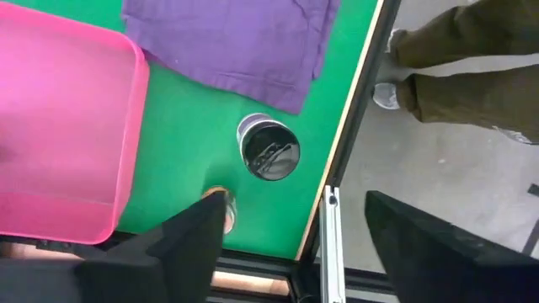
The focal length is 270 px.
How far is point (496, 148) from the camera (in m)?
1.33
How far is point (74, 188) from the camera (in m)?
0.29
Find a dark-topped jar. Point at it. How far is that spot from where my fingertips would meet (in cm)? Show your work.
Where the fingertips would meet: pixel (297, 201), depth: about 11.0 cm
Dark-topped jar: pixel (269, 151), depth: about 19.8 cm
Ahead = object depth - fingertip depth = 19.8 - 11.0 = 8.8 cm
Right of the fingertips: about -1.2 cm
Down from the fingertips: about -2.1 cm
Total distance = sqrt(ahead^2 + right^2 + down^2) = sqrt(8.8^2 + (-1.2)^2 + (-2.1)^2) = 9.1 cm
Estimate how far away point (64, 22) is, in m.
0.21
